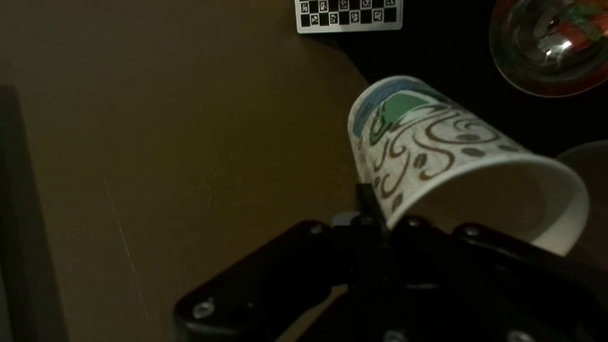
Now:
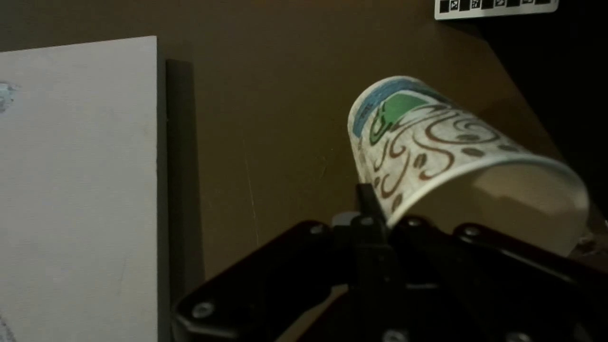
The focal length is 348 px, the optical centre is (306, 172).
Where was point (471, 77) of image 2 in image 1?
[339, 88]
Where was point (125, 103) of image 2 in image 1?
out of view
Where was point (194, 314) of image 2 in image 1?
on the gripper
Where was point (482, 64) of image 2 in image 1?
[346, 75]
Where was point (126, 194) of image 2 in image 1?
out of view
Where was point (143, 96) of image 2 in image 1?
out of view
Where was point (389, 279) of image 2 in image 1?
on the gripper
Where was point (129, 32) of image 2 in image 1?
out of view
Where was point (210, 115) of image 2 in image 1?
[53, 152]
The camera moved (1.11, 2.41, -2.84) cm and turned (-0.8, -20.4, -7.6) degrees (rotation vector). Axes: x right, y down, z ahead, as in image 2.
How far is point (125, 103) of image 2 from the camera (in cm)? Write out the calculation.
In image 1: out of view, so can't triangulate
Estimated depth ≈ 44.2 cm
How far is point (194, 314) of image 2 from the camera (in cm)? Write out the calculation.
In image 1: it moves with the camera, so can't triangulate
Estimated depth ≈ 8.3 cm
